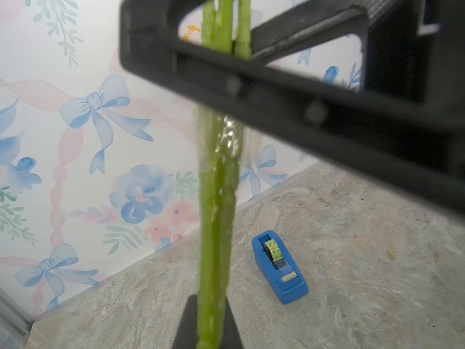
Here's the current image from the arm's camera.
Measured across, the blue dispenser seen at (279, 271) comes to 0.060 m.
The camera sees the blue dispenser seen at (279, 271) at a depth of 0.425 m.
